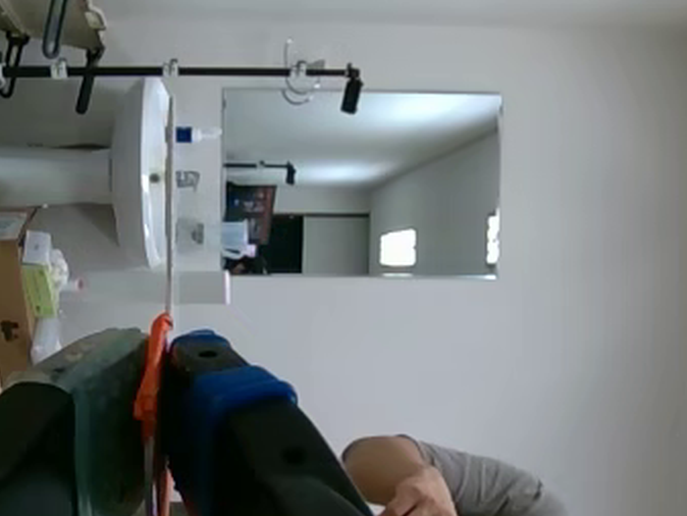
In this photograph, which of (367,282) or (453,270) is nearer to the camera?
(367,282)

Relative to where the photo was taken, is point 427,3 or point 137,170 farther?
point 427,3

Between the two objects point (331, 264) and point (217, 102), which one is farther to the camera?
point (331, 264)

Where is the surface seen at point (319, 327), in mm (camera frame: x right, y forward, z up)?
(-81, 2505, -219)

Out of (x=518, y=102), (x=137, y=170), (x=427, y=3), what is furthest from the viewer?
(x=518, y=102)

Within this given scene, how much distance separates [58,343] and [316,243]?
959mm

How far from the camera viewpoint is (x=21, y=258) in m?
1.977

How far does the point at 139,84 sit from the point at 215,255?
59.0 cm

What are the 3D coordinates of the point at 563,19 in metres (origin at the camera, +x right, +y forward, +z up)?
(0.635, 2.510, 0.694)

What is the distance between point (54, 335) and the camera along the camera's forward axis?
2.171 metres

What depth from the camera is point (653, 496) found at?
2611mm

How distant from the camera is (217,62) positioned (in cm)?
247.3

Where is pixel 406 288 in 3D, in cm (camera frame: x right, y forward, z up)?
(19.0, 253.8, -9.9)

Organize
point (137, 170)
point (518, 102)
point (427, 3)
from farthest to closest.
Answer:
point (518, 102), point (427, 3), point (137, 170)

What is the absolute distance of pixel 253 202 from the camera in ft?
8.766

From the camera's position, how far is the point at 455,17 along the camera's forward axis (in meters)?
2.470

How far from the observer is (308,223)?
2781mm

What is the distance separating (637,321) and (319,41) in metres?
1.308

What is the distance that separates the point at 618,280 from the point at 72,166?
5.553 feet

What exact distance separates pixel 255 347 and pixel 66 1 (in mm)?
1139

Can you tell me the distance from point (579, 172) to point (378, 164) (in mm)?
647

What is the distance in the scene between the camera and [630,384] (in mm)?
2602

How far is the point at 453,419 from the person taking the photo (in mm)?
2545
